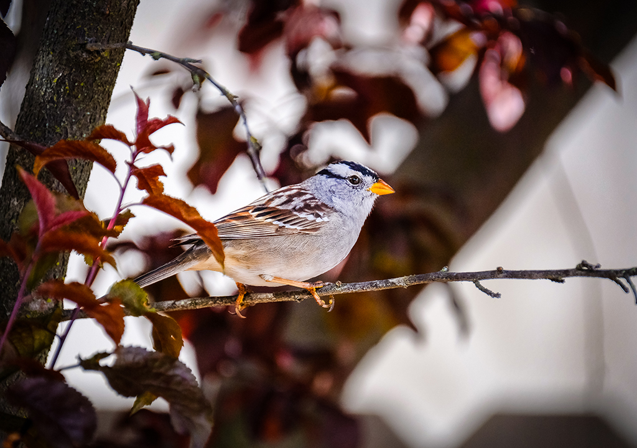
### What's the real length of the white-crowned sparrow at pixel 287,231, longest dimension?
17.1 cm

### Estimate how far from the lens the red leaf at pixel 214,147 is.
45.6 cm

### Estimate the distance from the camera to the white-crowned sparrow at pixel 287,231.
43.4 cm

